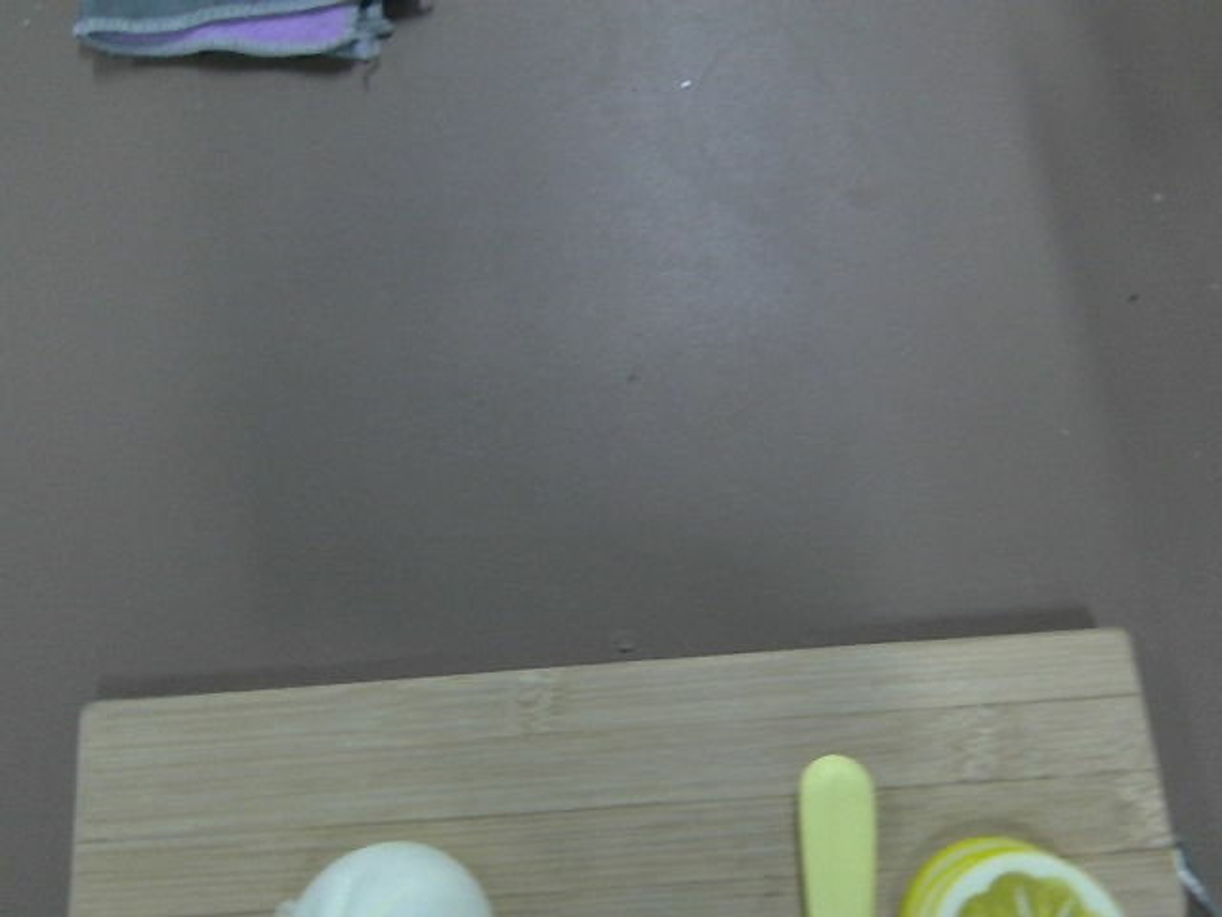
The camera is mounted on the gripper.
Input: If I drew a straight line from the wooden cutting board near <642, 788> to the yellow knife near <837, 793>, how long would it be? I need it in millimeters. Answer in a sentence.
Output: distance from the wooden cutting board near <642, 788> to the yellow knife near <837, 793> is roughly 58mm
